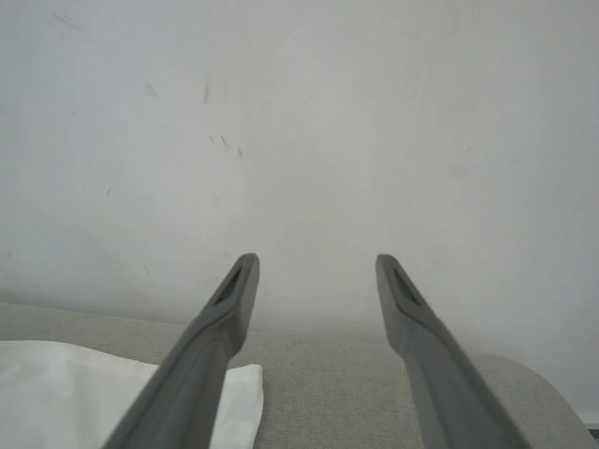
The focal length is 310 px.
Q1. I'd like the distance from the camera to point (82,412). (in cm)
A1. 26.8 cm.

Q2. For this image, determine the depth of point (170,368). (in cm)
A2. 6.9 cm.

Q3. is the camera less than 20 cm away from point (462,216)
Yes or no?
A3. No.

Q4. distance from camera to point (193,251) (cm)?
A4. 44.8 cm.

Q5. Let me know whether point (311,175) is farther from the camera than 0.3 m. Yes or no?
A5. Yes.

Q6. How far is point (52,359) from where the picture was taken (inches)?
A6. 12.1 in.

